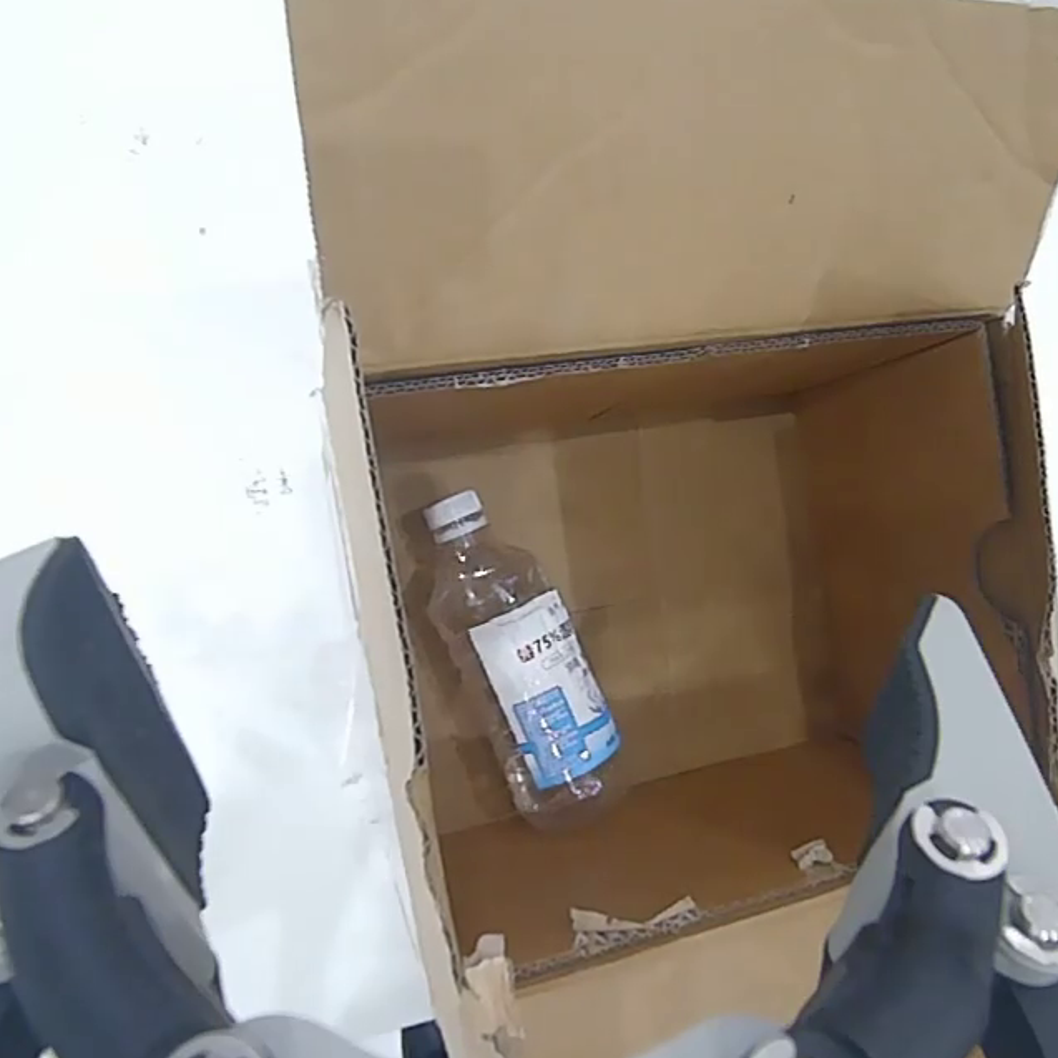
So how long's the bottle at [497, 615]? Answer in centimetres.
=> 18.1cm
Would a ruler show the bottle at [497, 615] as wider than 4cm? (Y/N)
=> Y
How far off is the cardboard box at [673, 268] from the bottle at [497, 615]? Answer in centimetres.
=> 17.8cm
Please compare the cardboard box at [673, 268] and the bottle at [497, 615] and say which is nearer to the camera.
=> the cardboard box
